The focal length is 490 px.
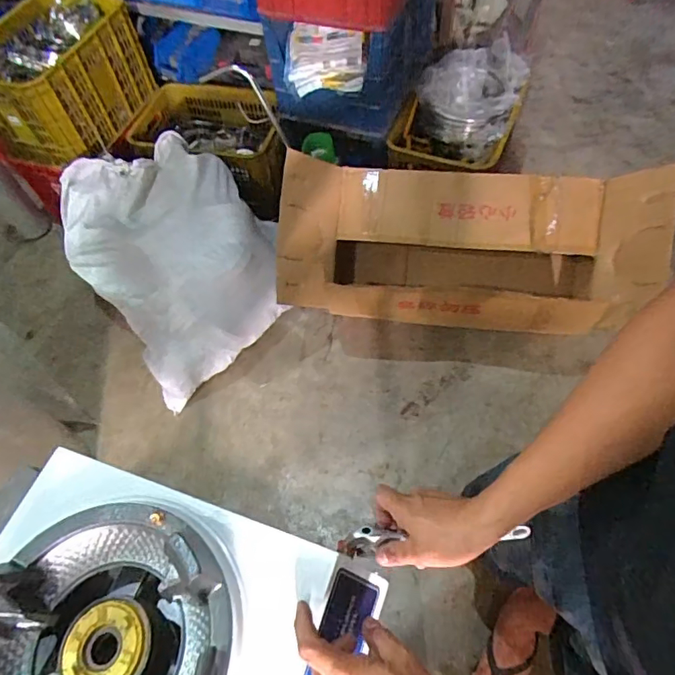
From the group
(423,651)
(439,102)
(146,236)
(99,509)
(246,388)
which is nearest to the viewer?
(99,509)

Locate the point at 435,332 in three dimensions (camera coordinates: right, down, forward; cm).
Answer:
(31.6, -1.6, 158.3)

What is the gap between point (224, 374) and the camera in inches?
61.35

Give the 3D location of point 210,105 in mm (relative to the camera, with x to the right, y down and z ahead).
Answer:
(-497, -903, 1921)

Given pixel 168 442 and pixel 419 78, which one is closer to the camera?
pixel 168 442

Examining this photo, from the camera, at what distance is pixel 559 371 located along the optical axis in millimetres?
1489

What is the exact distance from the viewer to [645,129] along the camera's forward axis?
2002mm

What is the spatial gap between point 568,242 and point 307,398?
0.88m

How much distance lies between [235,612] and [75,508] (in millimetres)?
201

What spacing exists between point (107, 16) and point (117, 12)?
54 mm

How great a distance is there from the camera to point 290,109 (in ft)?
5.55

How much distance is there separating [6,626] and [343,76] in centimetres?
153.6

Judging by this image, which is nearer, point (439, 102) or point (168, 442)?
point (168, 442)

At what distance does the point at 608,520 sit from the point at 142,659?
449 millimetres

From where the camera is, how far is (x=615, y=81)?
6.946 feet

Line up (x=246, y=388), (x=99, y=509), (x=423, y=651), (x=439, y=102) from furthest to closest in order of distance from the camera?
(x=439, y=102) → (x=246, y=388) → (x=423, y=651) → (x=99, y=509)

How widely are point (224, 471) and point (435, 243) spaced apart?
35.61 inches

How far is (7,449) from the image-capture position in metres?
1.17

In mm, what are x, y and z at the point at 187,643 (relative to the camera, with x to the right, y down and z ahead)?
(-142, 289, 465)

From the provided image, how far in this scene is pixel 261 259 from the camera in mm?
1429

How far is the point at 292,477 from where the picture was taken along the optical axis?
1407mm

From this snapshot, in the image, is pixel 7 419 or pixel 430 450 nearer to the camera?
pixel 7 419

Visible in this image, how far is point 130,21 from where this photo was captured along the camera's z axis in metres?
1.65
